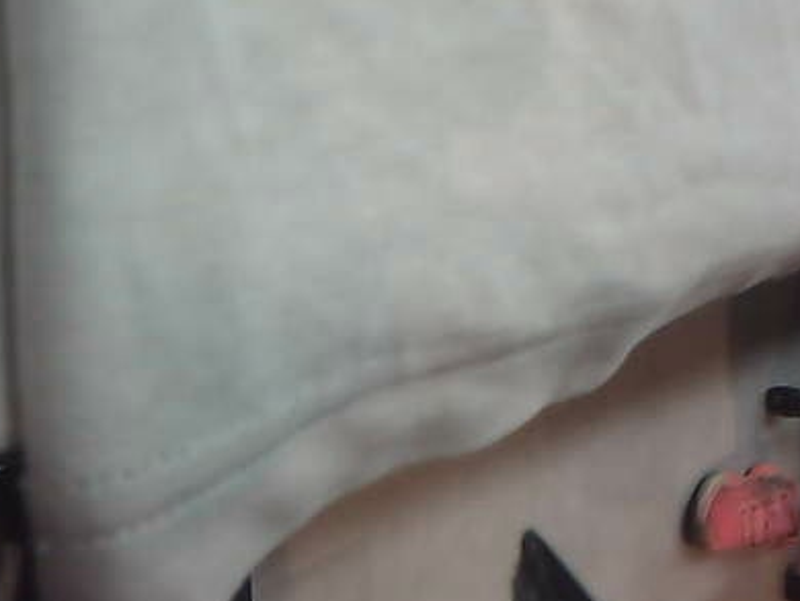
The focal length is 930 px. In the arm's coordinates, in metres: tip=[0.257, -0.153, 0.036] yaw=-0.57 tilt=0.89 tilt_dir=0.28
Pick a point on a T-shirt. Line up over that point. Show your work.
T-shirt: at (134, 561)
Where the gripper would land: (248, 561)
Error right in the image: about -0.015 m
Error up in the image: about 0.002 m
Image right, in the arm's axes = (cos(yaw), sin(yaw)) = (cos(-0.57), sin(-0.57)) = (0.842, -0.540)
Image up, in the arm's axes = (-sin(yaw), cos(yaw)) = (0.540, 0.842)
Move = error right * image right + error up * image up = -0.015 * (0.842, -0.540) + 0.002 * (0.540, 0.842) = (-0.012, 0.010) m
Goal = tip + move = (0.257, -0.153) + (-0.012, 0.010) = (0.245, -0.143) m
Length of the move = sqrt((-0.012)^2 + 0.010^2) = 0.016 m
Lined up before moving (within 0.02 m)? 0.016 < 0.02, so yes
